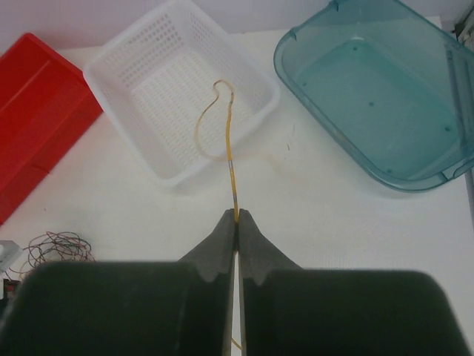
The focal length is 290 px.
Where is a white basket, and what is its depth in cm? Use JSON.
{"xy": [150, 78], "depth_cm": 66.4}
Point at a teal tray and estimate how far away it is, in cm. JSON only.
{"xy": [382, 78], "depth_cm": 56.5}
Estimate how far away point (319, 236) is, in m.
0.495
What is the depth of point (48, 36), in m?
0.737
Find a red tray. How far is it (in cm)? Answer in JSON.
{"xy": [48, 104], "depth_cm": 72.4}
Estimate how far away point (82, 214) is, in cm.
60.6
